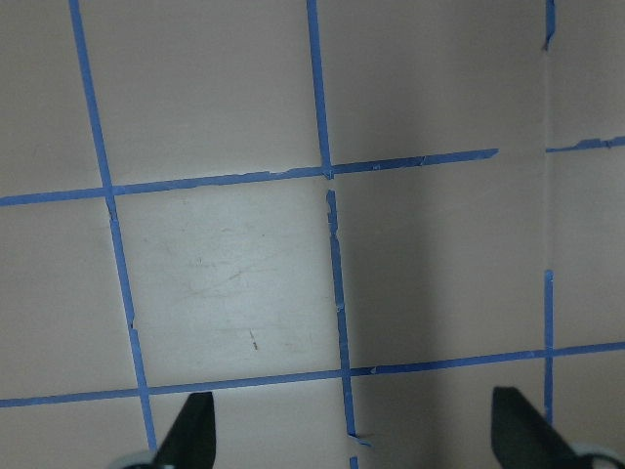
Q: Is it more than 80cm from the camera to pixel (42, 184)? Reply YES or NO.
A: NO.
Q: What's the camera's distance to pixel (116, 347)? Answer in cm. Roughly is fine. Digits only.
A: 53
Q: Estimate the distance between the camera and pixel (407, 299). Answer in cm. Roughly is fine. Digits only.
A: 52
Q: Please give distance of pixel (116, 347) from pixel (42, 424). Answer in cm. Roughly is fine. Digits only.
A: 14
Q: How far are pixel (407, 299) and pixel (42, 184) from each other? Answer in cm. Roughly is fine. Digits only.
A: 42
Q: Tell me which of pixel (394, 37) and pixel (272, 450) is more distant from the lens.
A: pixel (272, 450)
Q: Measure pixel (394, 37) to pixel (272, 450), straight line. Answer in cm. Roughly is fine. Digits only.
A: 49
